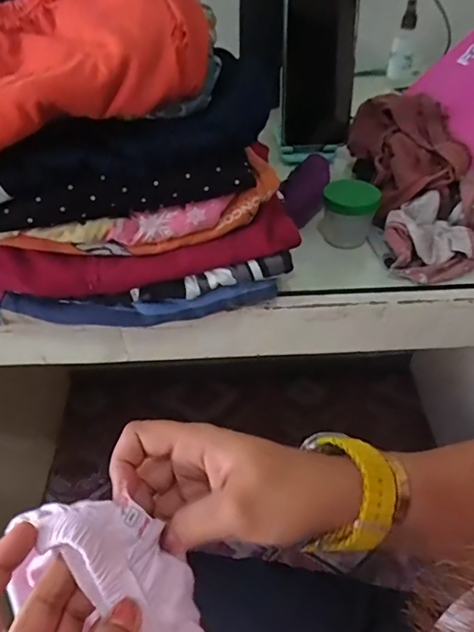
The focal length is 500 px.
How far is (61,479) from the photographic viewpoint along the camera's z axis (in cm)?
111.1

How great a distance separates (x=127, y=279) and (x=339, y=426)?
1.004m

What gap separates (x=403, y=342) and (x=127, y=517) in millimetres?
299

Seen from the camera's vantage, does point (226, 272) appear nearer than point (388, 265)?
Yes

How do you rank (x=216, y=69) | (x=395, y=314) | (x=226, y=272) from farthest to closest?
(x=395, y=314) → (x=226, y=272) → (x=216, y=69)

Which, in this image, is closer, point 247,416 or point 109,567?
point 109,567

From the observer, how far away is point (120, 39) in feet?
0.935

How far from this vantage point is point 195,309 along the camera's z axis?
0.397m

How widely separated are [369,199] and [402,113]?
161mm

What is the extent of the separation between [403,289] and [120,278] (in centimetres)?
23.4

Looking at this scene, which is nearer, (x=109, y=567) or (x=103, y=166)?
(x=109, y=567)

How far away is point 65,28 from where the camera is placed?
347 mm

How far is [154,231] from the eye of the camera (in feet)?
1.149

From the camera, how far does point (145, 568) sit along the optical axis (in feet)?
0.812

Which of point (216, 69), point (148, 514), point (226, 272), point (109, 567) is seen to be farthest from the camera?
point (226, 272)

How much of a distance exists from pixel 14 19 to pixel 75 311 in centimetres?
20.3

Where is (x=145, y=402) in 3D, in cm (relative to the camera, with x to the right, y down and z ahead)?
(-25.4, 24.1, 136.0)

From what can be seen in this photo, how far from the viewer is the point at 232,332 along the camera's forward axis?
43.2 centimetres

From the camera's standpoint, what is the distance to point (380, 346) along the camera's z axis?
0.451m

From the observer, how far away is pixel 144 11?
290mm

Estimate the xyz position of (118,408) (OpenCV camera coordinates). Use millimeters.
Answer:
(-325, 254, 1341)

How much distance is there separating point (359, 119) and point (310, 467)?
17.50 inches

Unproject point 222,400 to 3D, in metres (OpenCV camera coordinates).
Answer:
(-0.040, 0.226, 1.317)
